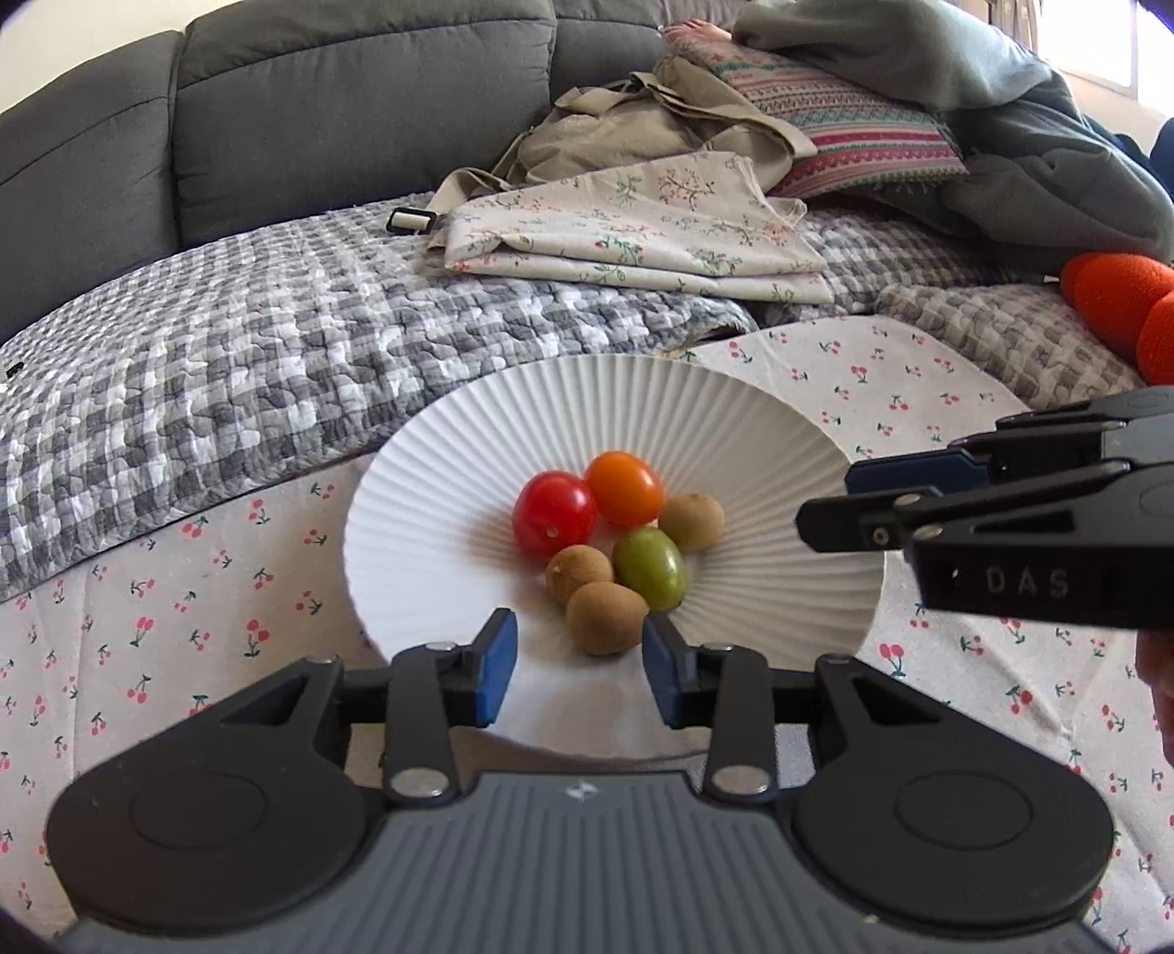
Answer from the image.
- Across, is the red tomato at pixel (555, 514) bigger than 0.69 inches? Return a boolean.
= true
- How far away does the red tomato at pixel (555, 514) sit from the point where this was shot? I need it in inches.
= 8.4
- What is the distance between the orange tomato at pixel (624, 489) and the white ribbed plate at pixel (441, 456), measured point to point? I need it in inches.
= 3.3
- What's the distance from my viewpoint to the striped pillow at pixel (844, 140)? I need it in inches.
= 18.2
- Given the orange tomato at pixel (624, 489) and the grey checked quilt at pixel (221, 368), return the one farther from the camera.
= grey checked quilt
